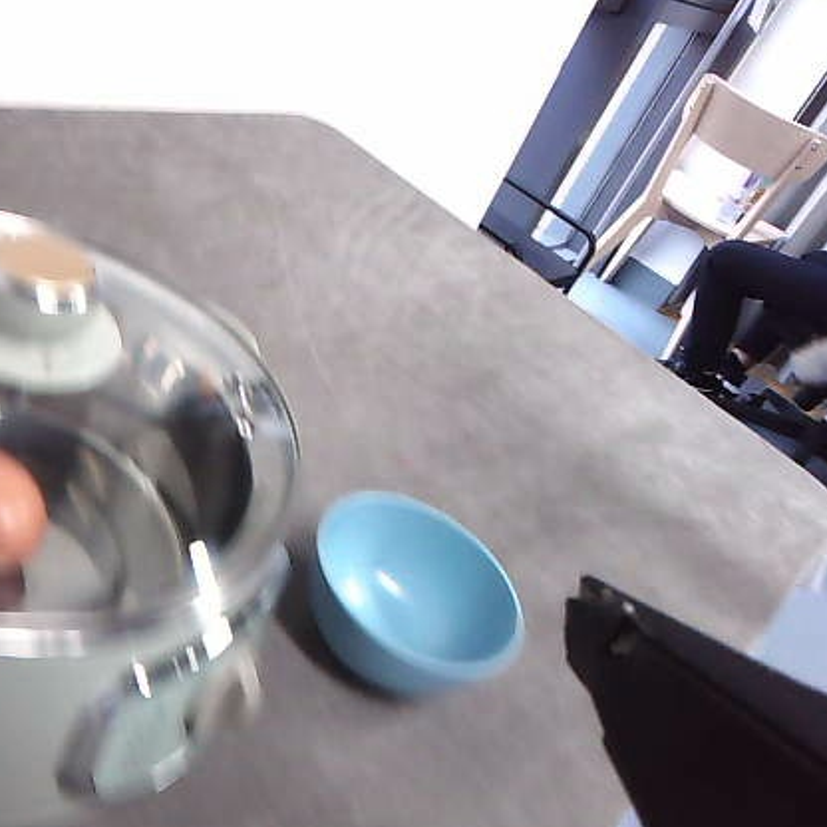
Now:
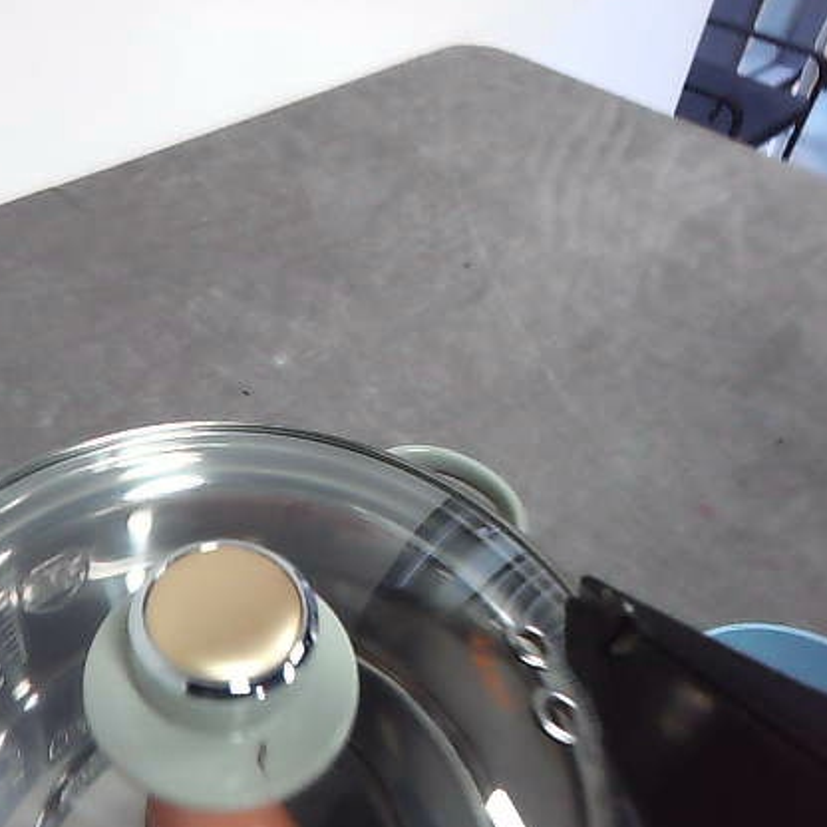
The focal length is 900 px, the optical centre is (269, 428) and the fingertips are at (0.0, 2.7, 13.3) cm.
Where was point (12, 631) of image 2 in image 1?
out of view
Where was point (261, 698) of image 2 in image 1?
[56, 312]
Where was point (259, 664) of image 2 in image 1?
[58, 284]
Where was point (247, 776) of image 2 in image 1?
[35, 367]
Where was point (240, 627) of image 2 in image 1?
[51, 271]
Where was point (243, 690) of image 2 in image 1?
[44, 307]
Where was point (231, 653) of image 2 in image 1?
[43, 276]
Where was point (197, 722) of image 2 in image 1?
[10, 324]
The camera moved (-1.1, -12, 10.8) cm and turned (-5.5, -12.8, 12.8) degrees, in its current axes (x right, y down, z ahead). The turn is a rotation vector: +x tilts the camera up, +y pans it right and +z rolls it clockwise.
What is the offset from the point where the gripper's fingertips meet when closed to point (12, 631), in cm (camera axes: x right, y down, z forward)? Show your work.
Same point in image 1: out of view, so can't triangulate
Estimated depth ≈ 30.2 cm
Right of the camera = (x - centre x) × depth / focal length = (12 - 269) × 30.2 / 900 = -8.6 cm
Down from the camera = (y - centre y) × depth / focal length = (631 - 428) × 30.2 / 900 = 6.8 cm
Offset = (right, down, depth) - fingertips = (-8.6, 6.8, 30.2) - (0.0, 2.7, 13.3) = (-8.6, 4.1, 16.9) cm
Is that point where the fingertips would close? no
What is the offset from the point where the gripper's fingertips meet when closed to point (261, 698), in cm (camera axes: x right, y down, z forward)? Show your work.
Same point in image 1: (56, 312)
Lens distortion: small
Without the rotation = (56, 312) rotated by (5.5, 12.8, -12.8) degrees = (228, 256)
Disparity in y = 256 - 698 = -442 px
Pixels from centre = 256 - 428 = -172 px
Depth = (focal length × move down - pixels from centre × move ahead) / disparity = (900 × (-12) - (-172) × 10.8) / (-442) = (-10800 - (-1857.6)) / (-442) = -8942.4 / (-442) = 20.2 cm
Right of the camera = (x - centre x) × depth / focal length = (261 - 269) × 20.2 / 900 = -0.2 cm
Down from the camera = (y - centre y) × depth / focal length = (698 - 428) × 20.2 / 900 = 6.1 cm
Offset = (right, down, depth) - fingertips = (-0.2, 6.1, 20.2) - (0.0, 2.7, 13.3) = (-0.2, 3.4, 6.9) cm
Is that point where the fingertips would close? no
